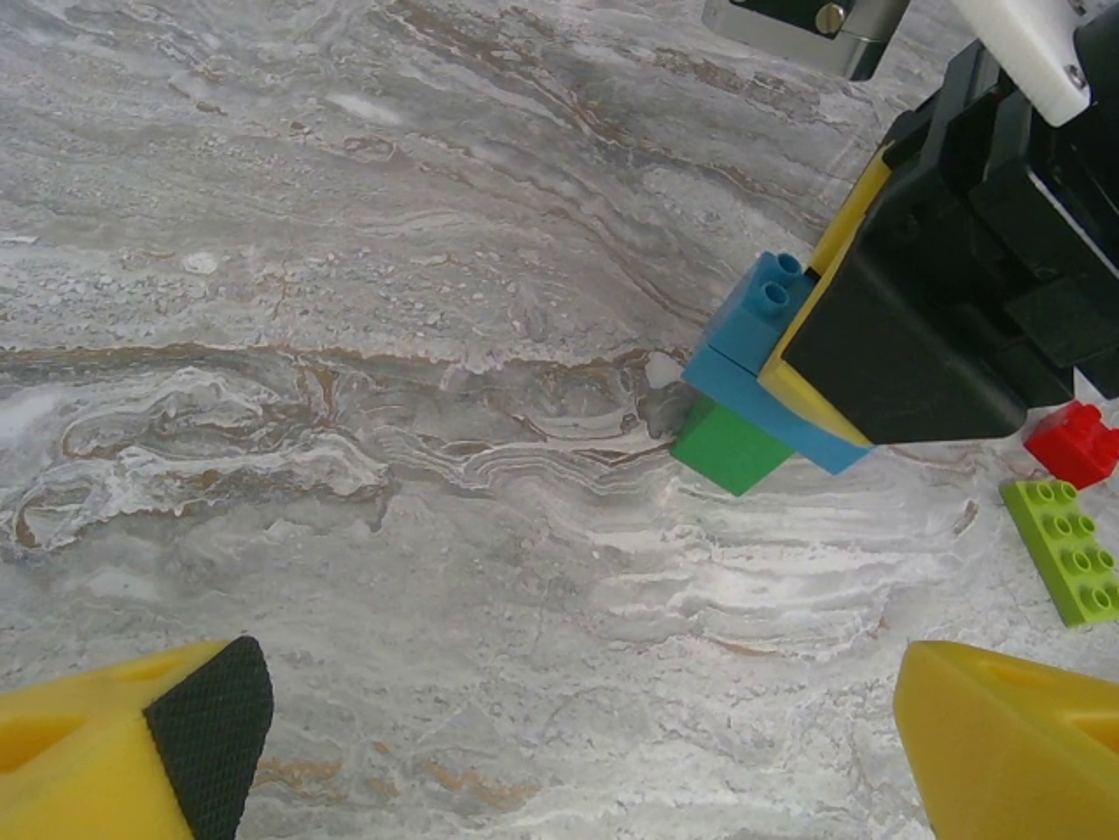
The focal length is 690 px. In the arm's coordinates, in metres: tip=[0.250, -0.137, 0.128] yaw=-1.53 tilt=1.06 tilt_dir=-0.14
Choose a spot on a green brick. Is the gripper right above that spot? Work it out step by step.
Green brick: pixel (731, 443)
Where the gripper would land: (443, 776)
Gap right in the image ≈ 0.087 m
Gap up in the image ≈ 0.107 m
Image right, in the arm's axes = (cos(yaw), sin(yaw)) = (cos(-1.53), sin(-1.53)) = (0.041, -0.999)
Image up, in the arm's axes = (-sin(yaw), cos(yaw)) = (0.999, 0.041)
Move = gap right · image right + gap up · image up = 0.087 · (0.041, -0.999) + 0.107 · (0.999, 0.041) = (0.110, -0.083) m
Goal = tip + move = (0.250, -0.137) + (0.110, -0.083) = (0.360, -0.220) m
Distance to move = √(0.110² + (-0.083)²) = 0.138 m
Lined up (within 0.02 m)? 0.138 ≥ 0.02, so no
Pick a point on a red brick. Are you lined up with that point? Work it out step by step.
Red brick: pixel (1072, 441)
Where the gripper would land: (443, 776)
Gap right in the image ≈ 0.279 m
Gap up in the image ≈ 0.149 m
Image right, in the arm's axes = (cos(yaw), sin(yaw)) = (cos(-1.53), sin(-1.53)) = (0.041, -0.999)
Image up, in the arm's axes = (-sin(yaw), cos(yaw)) = (0.999, 0.041)
Move = gap right · image right + gap up · image up = 0.279 · (0.041, -0.999) + 0.149 · (0.999, 0.041) = (0.160, -0.273) m
Goal = tip + move = (0.250, -0.137) + (0.160, -0.273) = (0.410, -0.410) m
Distance to move = √(0.160² + (-0.273)²) = 0.316 m
Lined up (within 0.02 m)? 0.316 ≥ 0.02, so no
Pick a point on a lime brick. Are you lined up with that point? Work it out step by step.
Lime brick: pixel (1065, 545)
Where the gripper would land: (443, 776)
Gap right in the image ≈ 0.260 m
Gap up in the image ≈ 0.098 m
Image right, in the arm's axes = (cos(yaw), sin(yaw)) = (cos(-1.53), sin(-1.53)) = (0.041, -0.999)
Image up, in the arm's axes = (-sin(yaw), cos(yaw)) = (0.999, 0.041)
Move = gap right · image right + gap up · image up = 0.260 · (0.041, -0.999) + 0.098 · (0.999, 0.041) = (0.109, -0.256) m
Goal = tip + move = (0.250, -0.137) + (0.109, -0.256) = (0.359, -0.393) m
Distance to move = √(0.109² + (-0.256)²) = 0.278 m
Lined up (within 0.02 m)? 0.278 ≥ 0.02, so no
